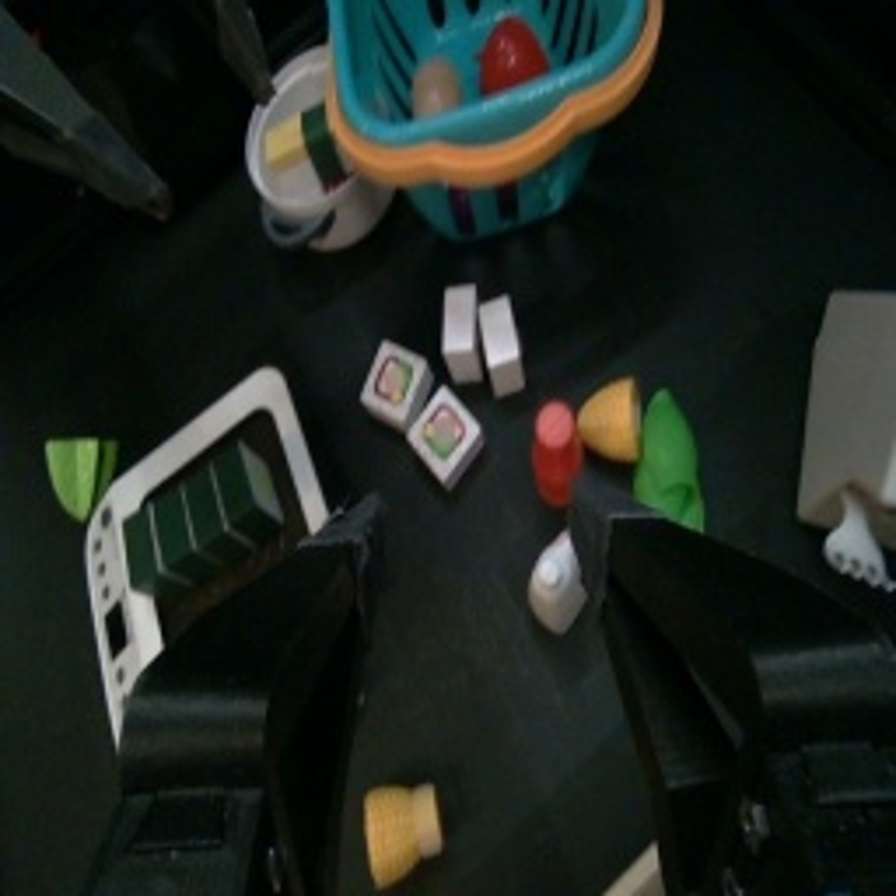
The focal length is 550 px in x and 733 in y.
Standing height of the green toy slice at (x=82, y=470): 0.020 meters
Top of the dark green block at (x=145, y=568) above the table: 0.059 meters
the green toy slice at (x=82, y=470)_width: 0.049 meters
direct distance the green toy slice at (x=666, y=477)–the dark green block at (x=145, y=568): 0.331 meters
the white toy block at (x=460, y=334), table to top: 0.036 meters
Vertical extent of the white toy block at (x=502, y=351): 0.037 meters
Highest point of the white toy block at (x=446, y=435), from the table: 0.020 meters
